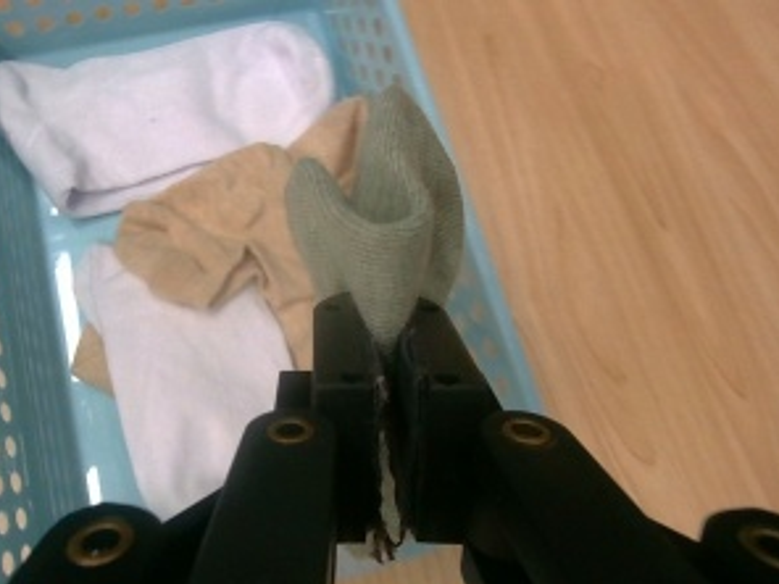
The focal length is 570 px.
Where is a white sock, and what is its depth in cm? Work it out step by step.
Location: (111, 124)
Opposite edges: (11, 144), (331, 95)
Span in pixels = √((331 − 11)² + (144 − 95)²) = 324 px
True span ≈ 16.4 cm
Depth = focal length × true span ÷ span in pixels = 570 × 16.4 ÷ 324 = 28.9 cm
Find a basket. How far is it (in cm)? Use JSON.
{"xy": [6, 432], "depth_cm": 24.1}
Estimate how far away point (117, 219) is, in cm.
29.0
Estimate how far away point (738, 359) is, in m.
0.303
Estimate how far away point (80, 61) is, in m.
0.307
